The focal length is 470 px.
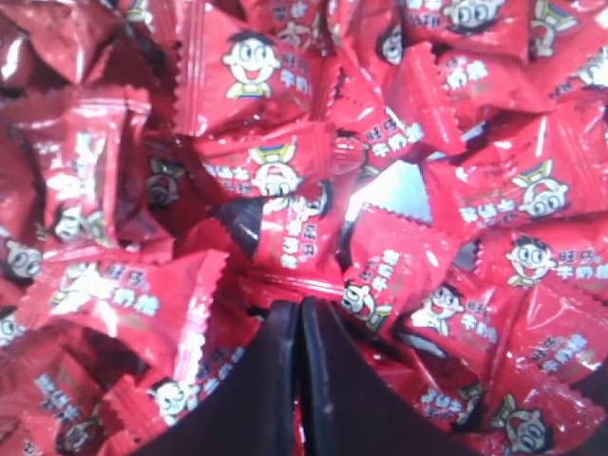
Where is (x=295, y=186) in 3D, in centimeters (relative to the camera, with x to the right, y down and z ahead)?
(-0.2, -0.5, 11.0)

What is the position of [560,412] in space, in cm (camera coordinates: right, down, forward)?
(6.9, 5.5, 12.8)

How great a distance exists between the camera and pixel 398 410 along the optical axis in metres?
0.070

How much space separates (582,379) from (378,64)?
4.21 inches

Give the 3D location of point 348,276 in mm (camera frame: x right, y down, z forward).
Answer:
(12, 19, 126)

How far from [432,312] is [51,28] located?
115 millimetres

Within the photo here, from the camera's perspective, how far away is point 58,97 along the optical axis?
10.3 cm

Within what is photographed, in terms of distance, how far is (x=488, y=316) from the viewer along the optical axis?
0.439ft

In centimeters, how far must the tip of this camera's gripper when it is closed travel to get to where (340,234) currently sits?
2.9

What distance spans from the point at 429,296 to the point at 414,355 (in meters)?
0.016

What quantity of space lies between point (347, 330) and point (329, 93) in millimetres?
63

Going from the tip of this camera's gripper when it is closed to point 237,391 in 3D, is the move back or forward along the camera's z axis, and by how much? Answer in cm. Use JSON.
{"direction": "back", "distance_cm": 4.5}

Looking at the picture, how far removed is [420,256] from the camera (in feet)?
0.415

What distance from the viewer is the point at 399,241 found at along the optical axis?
0.128 metres

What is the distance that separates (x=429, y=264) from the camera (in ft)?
0.414

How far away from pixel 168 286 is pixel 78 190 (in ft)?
0.093

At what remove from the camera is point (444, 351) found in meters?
0.132

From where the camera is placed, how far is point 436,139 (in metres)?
0.122

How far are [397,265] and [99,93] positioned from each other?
0.084 metres

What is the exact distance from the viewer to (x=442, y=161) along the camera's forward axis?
0.128 m

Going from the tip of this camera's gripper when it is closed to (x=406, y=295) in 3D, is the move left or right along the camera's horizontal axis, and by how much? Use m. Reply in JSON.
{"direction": "right", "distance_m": 0.028}

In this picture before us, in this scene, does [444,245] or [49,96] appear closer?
[49,96]

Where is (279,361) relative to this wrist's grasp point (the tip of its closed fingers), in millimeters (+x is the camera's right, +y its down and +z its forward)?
(-4, -4, -35)

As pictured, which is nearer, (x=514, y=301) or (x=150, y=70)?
(x=150, y=70)
